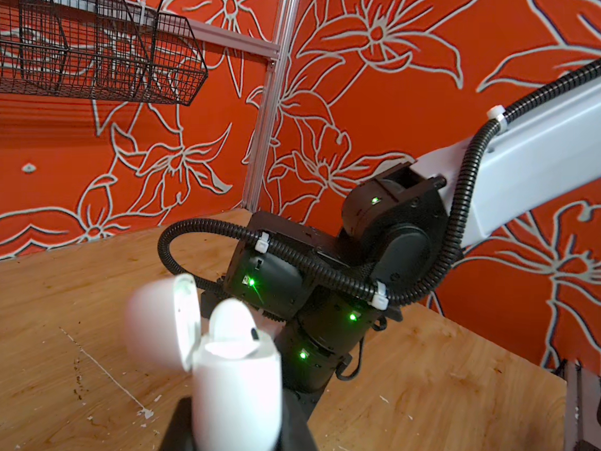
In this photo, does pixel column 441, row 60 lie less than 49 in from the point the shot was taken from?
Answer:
Yes
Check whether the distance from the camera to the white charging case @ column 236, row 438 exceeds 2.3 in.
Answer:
Yes
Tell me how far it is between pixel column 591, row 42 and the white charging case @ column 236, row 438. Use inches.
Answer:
30.9 in
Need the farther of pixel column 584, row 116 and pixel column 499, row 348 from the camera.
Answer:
Pixel column 499, row 348
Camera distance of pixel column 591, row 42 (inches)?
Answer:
25.1 in
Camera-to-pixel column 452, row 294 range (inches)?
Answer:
32.1 in
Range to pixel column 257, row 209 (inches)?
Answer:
41.3 in
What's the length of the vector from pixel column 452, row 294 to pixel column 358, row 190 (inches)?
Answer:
23.2 in
